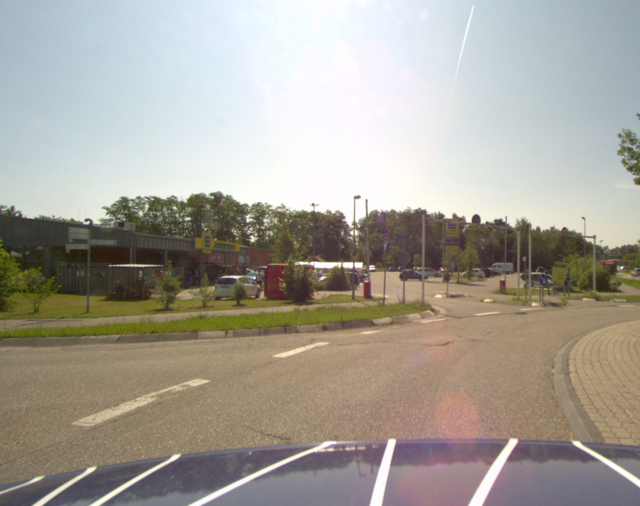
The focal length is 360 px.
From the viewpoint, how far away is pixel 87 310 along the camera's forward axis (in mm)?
17783

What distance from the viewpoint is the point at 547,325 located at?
1016 centimetres

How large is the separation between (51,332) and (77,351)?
2.71 m

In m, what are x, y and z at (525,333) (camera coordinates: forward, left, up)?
(8.97, -5.72, -2.21)

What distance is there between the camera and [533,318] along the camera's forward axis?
11.7 meters

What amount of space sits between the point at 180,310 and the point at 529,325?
1438cm

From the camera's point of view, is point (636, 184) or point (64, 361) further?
point (636, 184)

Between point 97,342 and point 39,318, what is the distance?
27.8ft

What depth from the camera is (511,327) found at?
993cm

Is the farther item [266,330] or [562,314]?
[562,314]

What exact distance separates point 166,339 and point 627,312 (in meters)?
16.9

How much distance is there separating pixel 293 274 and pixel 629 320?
1533 cm

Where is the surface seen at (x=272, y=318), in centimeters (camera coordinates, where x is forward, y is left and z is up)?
(1255, 141, -221)

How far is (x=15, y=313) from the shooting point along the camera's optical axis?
1712 cm

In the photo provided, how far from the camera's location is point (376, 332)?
32.4 feet

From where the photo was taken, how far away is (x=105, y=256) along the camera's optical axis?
1414 inches

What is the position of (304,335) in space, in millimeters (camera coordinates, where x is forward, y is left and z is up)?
(9716, 279, -2163)

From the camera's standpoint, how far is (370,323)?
10.7 m

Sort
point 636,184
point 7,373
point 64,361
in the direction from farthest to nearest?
point 636,184
point 64,361
point 7,373

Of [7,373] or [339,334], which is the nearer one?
[7,373]

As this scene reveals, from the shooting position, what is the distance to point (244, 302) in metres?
21.1

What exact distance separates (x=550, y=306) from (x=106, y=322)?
58.9ft

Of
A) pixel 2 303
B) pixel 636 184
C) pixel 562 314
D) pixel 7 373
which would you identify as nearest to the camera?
pixel 7 373
